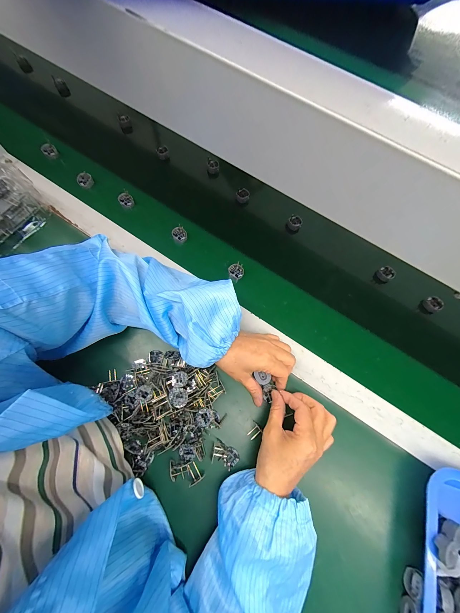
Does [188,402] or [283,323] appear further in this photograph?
[283,323]

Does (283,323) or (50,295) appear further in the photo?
(283,323)

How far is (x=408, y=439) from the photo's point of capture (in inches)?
13.71

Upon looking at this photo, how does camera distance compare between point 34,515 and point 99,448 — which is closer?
point 34,515

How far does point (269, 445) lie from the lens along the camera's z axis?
290mm

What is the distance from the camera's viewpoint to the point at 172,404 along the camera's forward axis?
32.4 cm

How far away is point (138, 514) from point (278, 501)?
6.61 inches

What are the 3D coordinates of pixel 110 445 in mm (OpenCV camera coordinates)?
(-148, 171, 285)

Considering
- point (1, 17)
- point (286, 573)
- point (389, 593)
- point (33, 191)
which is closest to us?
point (1, 17)

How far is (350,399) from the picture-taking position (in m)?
0.363

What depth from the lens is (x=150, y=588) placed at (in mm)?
212

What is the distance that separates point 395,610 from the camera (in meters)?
0.289

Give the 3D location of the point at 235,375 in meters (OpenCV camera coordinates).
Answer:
(0.008, 0.097, 0.325)

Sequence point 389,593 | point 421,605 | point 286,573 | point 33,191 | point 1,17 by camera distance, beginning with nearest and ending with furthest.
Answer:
point 1,17 → point 286,573 → point 421,605 → point 389,593 → point 33,191

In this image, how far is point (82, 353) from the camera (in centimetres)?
35.7

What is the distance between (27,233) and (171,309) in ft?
1.116

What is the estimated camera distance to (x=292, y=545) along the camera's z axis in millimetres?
247

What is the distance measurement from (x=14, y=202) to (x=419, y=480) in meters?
0.776

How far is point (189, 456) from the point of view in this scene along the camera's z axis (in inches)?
12.31

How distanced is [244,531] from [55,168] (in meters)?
0.748

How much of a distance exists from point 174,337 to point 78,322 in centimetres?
12.8

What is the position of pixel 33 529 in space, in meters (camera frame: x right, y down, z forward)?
(-0.164, 0.185, 0.192)

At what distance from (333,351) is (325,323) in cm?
4.9
